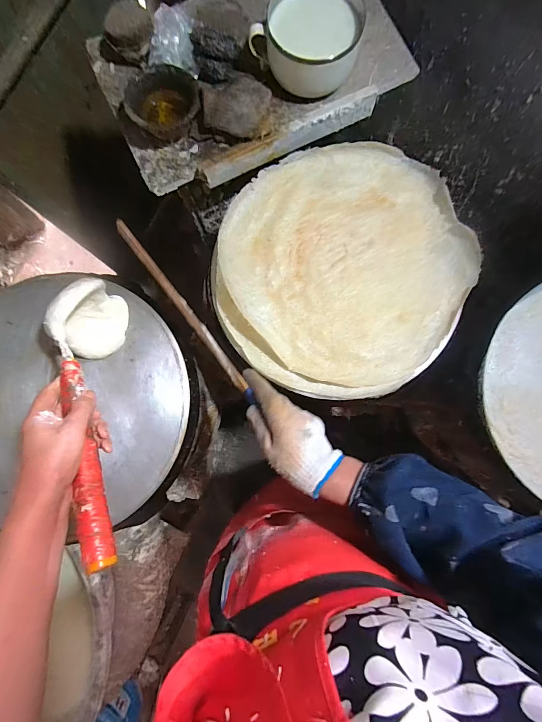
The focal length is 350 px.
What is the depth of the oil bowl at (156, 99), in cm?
57.0
